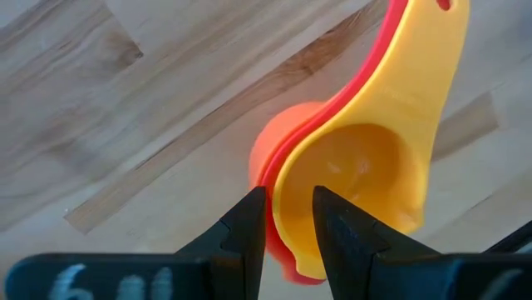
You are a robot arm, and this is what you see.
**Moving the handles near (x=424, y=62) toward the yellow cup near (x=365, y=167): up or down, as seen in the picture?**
Down

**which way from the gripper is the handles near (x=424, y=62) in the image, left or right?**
Right

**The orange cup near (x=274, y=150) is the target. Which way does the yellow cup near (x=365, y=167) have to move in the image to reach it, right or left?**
Left

